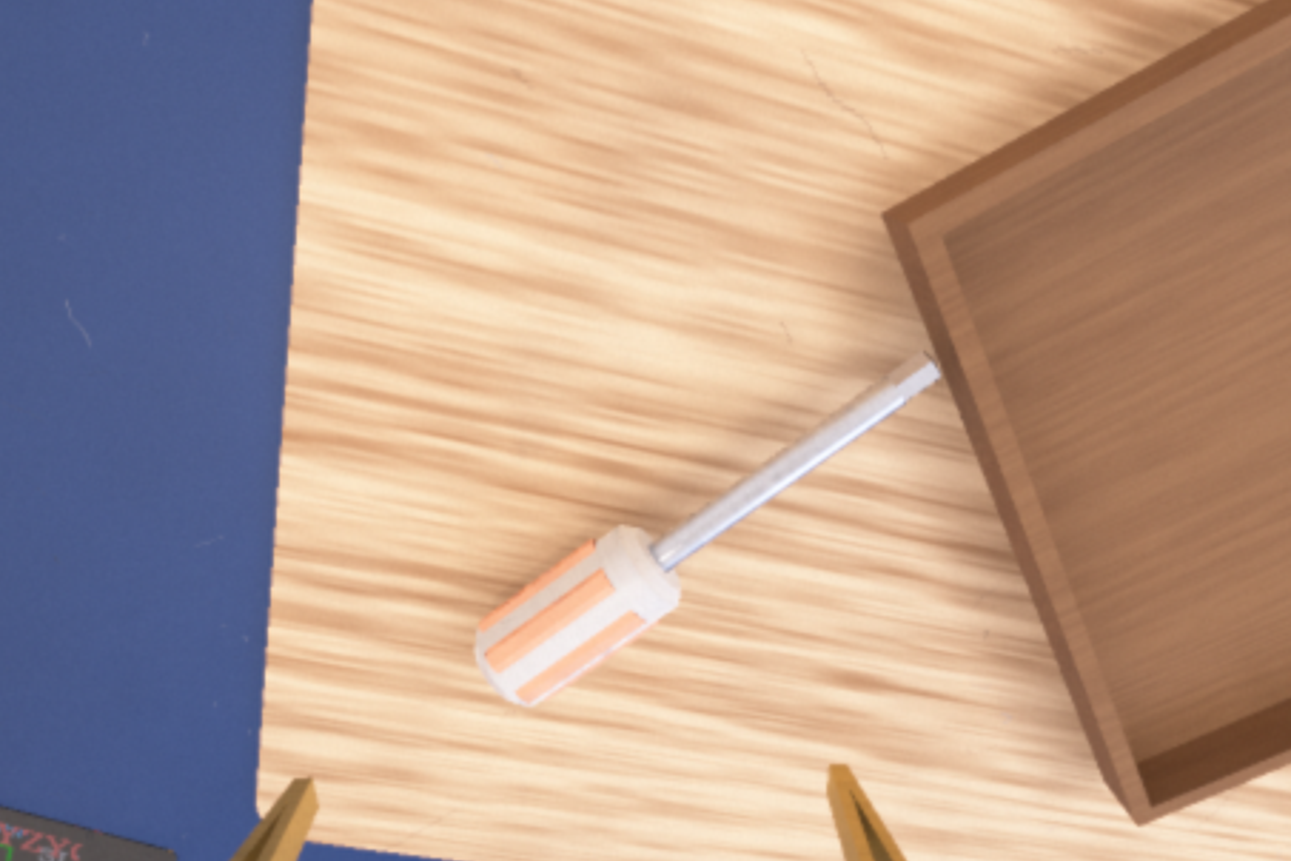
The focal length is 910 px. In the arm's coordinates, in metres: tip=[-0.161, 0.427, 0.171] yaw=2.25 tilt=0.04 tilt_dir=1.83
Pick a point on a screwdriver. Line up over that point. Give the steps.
Screwdriver: pixel (642, 574)
Where the gripper would land: (582, 492)
Gap right in the image ≈ 0.014 m
Gap up in the image ≈ -0.011 m
Image right, in the arm's axes = (cos(yaw), sin(yaw)) = (cos(2.25), sin(2.25)) = (-0.628, 0.778)
Image up, in the arm's axes = (-sin(yaw), cos(yaw)) = (-0.778, -0.628)
Move = gap right * image right + gap up * image up = 0.014 * (-0.628, 0.778) + (-0.011) * (-0.778, -0.628) = (0.000, 0.018) m
Goal = tip + move = (-0.161, 0.427) + (0.000, 0.018) = (-0.161, 0.445) m
Length of the move = sqrt(0.000^2 + 0.018^2) = 0.018 m
Lined up already (within 0.02 m)? 0.018 < 0.02, so yes
